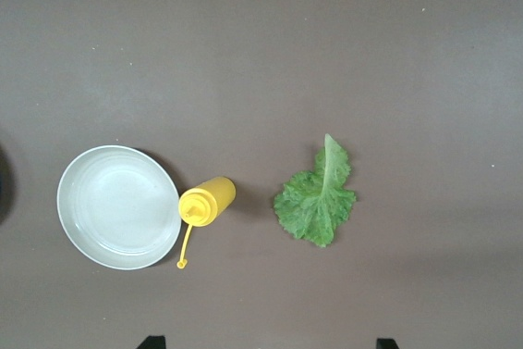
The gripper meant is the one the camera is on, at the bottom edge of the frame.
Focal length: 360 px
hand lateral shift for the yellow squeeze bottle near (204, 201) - Left: 10 cm
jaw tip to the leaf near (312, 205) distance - 39 cm
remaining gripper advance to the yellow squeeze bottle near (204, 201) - 26 cm
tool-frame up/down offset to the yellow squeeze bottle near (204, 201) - Up: 5 cm
